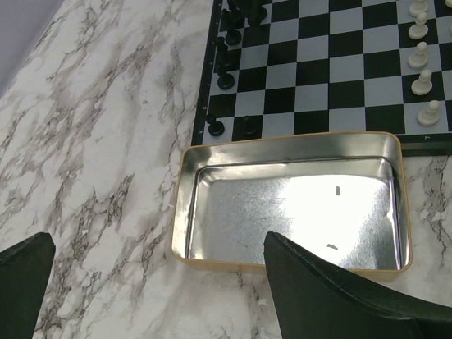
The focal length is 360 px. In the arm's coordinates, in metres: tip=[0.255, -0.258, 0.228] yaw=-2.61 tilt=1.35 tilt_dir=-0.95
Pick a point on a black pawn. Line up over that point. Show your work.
Black pawn: pixel (216, 127)
Spot straight below the gripper: (255, 310)
Offset right in the picture ~ -0.015 m
Offset up in the picture ~ 0.189 m
Picture right, in the arm's axes = (cos(yaw), sin(yaw)) = (cos(-2.61), sin(-2.61)) = (-0.862, -0.507)
Picture up, in the arm's axes = (-sin(yaw), cos(yaw)) = (0.507, -0.862)
Move = offset right * picture right + offset up * picture up = -0.015 * (-0.862, -0.507) + 0.189 * (0.507, -0.862) = (0.109, -0.155) m
Target = tip + move = (0.255, -0.258) + (0.109, -0.155) = (0.364, -0.413) m
Distance to move = sqrt(0.109**2 + (-0.155)**2) = 0.189 m
Lined up before the move (within 0.02 m)? 0.189 >= 0.02, so no
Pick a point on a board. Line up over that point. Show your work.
Board: pixel (322, 72)
Spot straight below the gripper: (255, 310)
Offset right in the picture ~ 0.101 m
Offset up in the picture ~ 0.227 m
Picture right, in the arm's axes = (cos(yaw), sin(yaw)) = (cos(-2.61), sin(-2.61)) = (-0.862, -0.507)
Picture up, in the arm's axes = (-sin(yaw), cos(yaw)) = (0.507, -0.862)
Move = offset right * picture right + offset up * picture up = 0.101 * (-0.862, -0.507) + 0.227 * (0.507, -0.862) = (0.028, -0.247) m
Target = tip + move = (0.255, -0.258) + (0.028, -0.247) = (0.283, -0.505) m
Distance to move = sqrt(0.028**2 + (-0.247)**2) = 0.249 m
Lined up before the move (within 0.02 m)? 0.249 >= 0.02, so no
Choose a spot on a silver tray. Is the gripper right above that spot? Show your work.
Silver tray: pixel (312, 187)
Spot straight below the gripper: (255, 310)
Offset right in the picture ~ 0.070 m
Offset up in the picture ~ 0.109 m
Picture right, in the arm's axes = (cos(yaw), sin(yaw)) = (cos(-2.61), sin(-2.61)) = (-0.862, -0.507)
Picture up, in the arm's axes = (-sin(yaw), cos(yaw)) = (0.507, -0.862)
Move = offset right * picture right + offset up * picture up = 0.070 * (-0.862, -0.507) + 0.109 * (0.507, -0.862) = (-0.005, -0.129) m
Target = tip + move = (0.255, -0.258) + (-0.005, -0.129) = (0.250, -0.387) m
Distance to move = sqrt((-0.005)**2 + (-0.129)**2) = 0.129 m
Lined up (within 0.02 m)? 0.129 >= 0.02, so no
